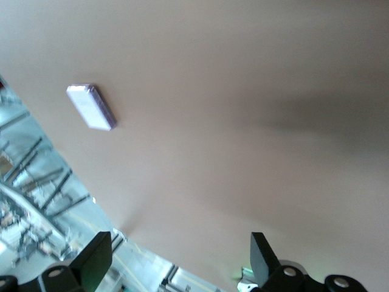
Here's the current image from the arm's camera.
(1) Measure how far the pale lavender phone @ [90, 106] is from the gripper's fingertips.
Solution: 34.2 centimeters
